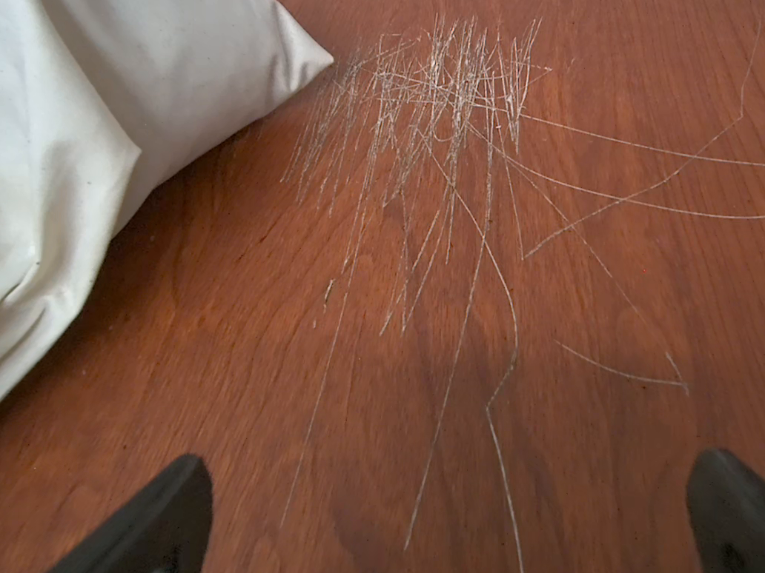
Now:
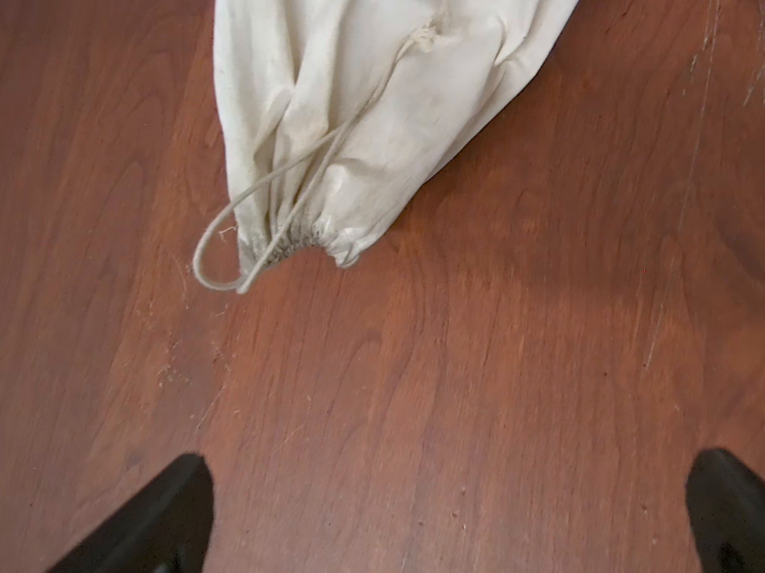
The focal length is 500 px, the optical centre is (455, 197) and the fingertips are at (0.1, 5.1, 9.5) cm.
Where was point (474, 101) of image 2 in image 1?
out of view
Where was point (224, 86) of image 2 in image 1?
out of view
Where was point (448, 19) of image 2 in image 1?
out of view
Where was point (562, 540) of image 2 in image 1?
out of view
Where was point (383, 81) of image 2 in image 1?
out of view
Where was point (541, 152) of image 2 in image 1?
[118, 422]
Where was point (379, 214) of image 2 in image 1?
out of view
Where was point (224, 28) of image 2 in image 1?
out of view
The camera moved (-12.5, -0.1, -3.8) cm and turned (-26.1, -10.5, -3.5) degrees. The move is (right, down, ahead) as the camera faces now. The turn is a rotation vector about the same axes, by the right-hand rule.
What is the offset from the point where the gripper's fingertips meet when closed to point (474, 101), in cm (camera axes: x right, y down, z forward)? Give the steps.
Same point in image 1: out of view, so can't triangulate
Depth ≈ 21.0 cm
Right of the camera ≈ 0.8 cm
Down from the camera ≈ -3.8 cm
From the fingertips = (right, down, depth) - fingertips = (0.8, -3.8, 21.0) - (0.1, 5.1, 9.5) = (0.7, -8.9, 11.5) cm
Would the fingertips close on that exact spot? no
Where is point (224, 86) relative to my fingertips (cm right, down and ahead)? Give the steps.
Same point in image 1: out of view, so can't triangulate
Depth ≈ 20.1 cm
Right of the camera ≈ -9.2 cm
Down from the camera ≈ -4.2 cm
From the fingertips = (right, down, depth) - fingertips = (-9.2, -4.2, 20.1) - (0.1, 5.1, 9.5) = (-9.3, -9.3, 10.6) cm
Would the fingertips close on that exact spot? no
